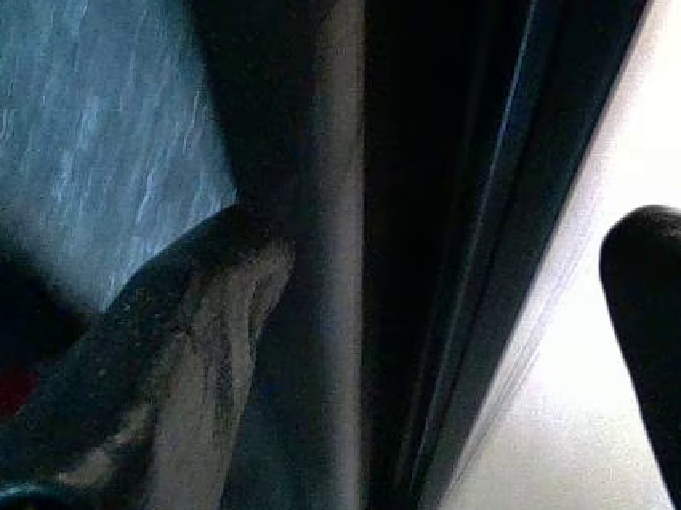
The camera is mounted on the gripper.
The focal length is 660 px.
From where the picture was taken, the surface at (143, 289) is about 7.2 centimeters away.
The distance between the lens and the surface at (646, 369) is 8.8 centimeters.
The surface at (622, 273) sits 9.6 centimeters from the camera.
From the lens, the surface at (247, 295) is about 8.4 centimeters away.
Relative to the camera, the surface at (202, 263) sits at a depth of 7.8 centimeters.
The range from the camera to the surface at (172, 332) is 6.7 centimeters.
